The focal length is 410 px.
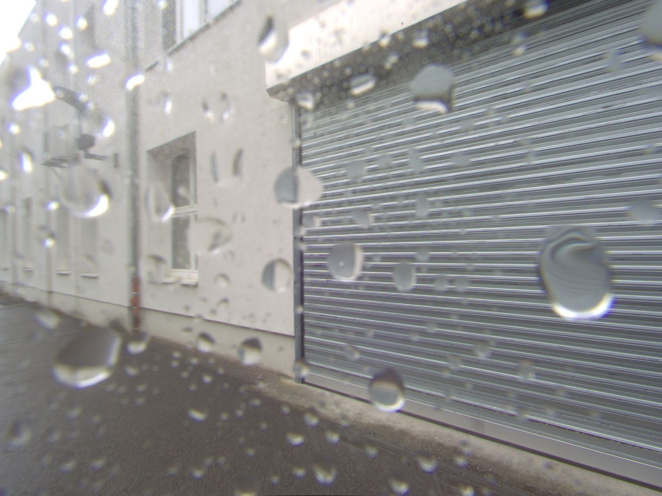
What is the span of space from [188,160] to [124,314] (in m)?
3.15

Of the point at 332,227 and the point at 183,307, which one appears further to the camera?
the point at 183,307

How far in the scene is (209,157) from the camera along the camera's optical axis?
598 centimetres

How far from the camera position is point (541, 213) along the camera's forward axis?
307 cm

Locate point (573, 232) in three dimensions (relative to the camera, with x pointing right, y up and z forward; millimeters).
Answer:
(1700, 102, 2935)

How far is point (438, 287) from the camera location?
11.7 ft

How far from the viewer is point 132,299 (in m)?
7.43

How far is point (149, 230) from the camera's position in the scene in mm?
7391

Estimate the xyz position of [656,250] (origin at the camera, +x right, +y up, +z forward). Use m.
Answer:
(2.05, -0.01, 2.66)

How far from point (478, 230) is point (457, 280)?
1.42ft

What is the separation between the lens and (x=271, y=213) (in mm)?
5037

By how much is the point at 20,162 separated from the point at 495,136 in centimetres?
1632

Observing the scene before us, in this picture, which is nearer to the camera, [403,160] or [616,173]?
[616,173]

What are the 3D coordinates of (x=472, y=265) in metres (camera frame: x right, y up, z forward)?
(1.15, -0.13, 3.38)

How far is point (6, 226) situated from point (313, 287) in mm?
17321

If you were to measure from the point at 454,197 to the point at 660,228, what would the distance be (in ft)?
4.39

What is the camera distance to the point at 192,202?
7070 millimetres

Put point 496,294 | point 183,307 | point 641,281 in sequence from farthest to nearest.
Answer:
1. point 183,307
2. point 496,294
3. point 641,281

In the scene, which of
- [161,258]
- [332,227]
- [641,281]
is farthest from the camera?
[161,258]

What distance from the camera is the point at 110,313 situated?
27.1 ft

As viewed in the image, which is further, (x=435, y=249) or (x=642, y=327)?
(x=435, y=249)

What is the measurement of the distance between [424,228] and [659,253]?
1.61 m

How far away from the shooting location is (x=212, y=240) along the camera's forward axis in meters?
5.96
